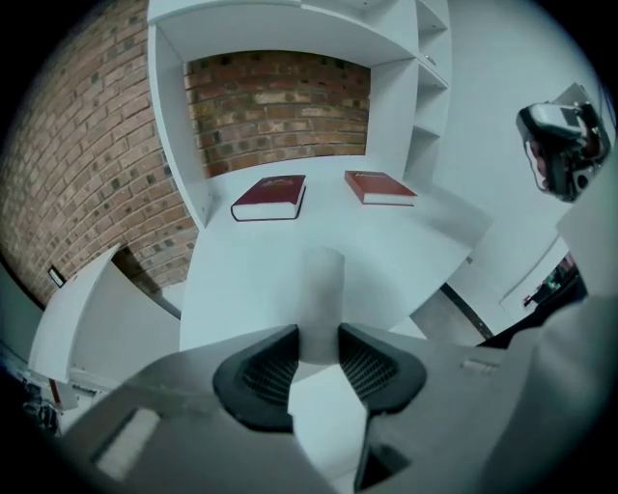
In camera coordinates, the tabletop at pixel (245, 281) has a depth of nineteen centimetres.
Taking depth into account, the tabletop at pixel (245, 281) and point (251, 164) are fifty-three centimetres apart.
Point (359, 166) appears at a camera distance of sixty-one centimetres.
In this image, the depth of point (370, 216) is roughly thirty-four centimetres.
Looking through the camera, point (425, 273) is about twenty-two centimetres away.
